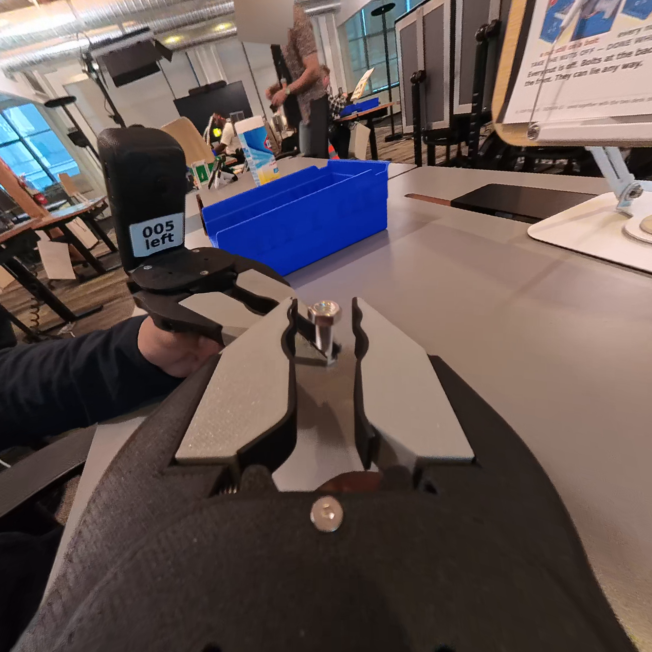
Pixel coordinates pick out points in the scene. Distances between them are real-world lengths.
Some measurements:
Between pixel (258, 327) and pixel (100, 272), how far is it? Round it. Don't use digits. Four hundred fifty-two centimetres.
i need the depth for pixel (32, 152)
Round it. Don't use digits. Four hundred seventy-two centimetres.
Checking: how far is pixel (103, 327) from my camera right now? Round it. Don't use digits. Two hundred thirty-one centimetres.
From this vantage point, how far off is pixel (477, 537)? Round it. Don't use digits. Five centimetres.
Let me know the depth of pixel (67, 87). Round it. Don't use digits. Four hundred seventy-nine centimetres.
depth from camera for pixel (100, 272)
Round it. Don't use digits. Three hundred fifty-two centimetres.
i need the depth for pixel (258, 327)
Round it. Don't use digits. Eleven centimetres.
